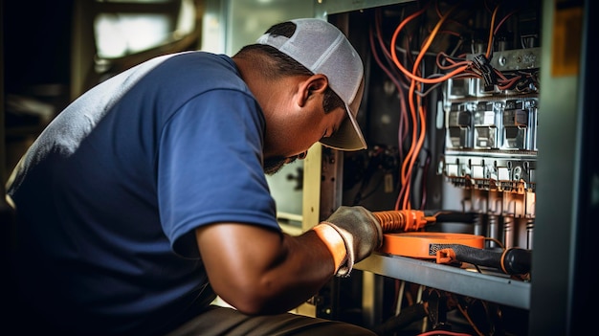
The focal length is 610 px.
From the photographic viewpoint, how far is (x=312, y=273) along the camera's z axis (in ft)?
3.68

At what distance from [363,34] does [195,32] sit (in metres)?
2.48

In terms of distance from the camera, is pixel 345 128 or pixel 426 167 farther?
pixel 426 167

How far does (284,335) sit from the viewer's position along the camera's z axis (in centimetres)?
139

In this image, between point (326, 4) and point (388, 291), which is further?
point (388, 291)

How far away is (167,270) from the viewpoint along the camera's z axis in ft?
4.09

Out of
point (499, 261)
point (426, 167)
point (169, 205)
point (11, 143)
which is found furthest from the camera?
point (11, 143)

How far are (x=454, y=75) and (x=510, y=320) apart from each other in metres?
0.78

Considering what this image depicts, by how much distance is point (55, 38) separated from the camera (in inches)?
176

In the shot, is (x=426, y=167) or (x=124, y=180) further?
(x=426, y=167)

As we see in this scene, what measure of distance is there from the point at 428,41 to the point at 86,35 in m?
3.26

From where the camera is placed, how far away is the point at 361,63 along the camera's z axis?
4.62 feet

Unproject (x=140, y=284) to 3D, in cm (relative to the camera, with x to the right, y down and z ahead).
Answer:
(-32, 23, 122)

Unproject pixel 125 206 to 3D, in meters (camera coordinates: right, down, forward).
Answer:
(-0.33, 0.07, 1.15)

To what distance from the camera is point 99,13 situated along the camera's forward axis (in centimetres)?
429

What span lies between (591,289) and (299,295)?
0.51m

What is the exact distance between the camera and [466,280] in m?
1.23

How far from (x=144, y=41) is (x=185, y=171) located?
3519mm

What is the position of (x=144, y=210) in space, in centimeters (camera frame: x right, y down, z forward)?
(-30, 8, 116)

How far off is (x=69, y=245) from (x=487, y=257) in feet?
2.75

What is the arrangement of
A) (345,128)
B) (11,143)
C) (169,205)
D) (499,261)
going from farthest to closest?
(11,143), (345,128), (499,261), (169,205)

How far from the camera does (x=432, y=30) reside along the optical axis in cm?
174

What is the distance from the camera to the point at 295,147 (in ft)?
4.47
